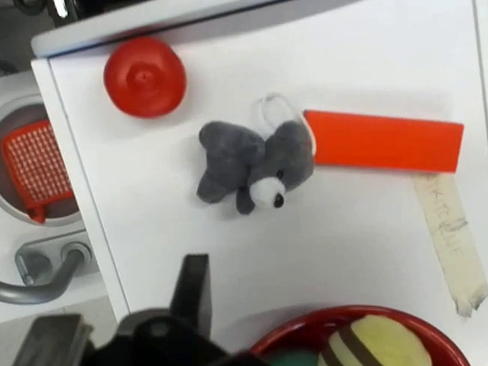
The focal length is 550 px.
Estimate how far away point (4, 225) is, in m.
0.692
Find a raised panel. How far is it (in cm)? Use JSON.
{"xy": [249, 0], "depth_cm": 25.6}
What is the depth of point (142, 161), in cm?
31.7
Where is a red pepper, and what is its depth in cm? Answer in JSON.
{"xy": [144, 77], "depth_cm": 26.3}
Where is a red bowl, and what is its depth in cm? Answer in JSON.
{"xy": [453, 352], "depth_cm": 31.2}
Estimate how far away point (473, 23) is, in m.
0.314
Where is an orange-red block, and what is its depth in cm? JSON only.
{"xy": [383, 143], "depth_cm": 31.4}
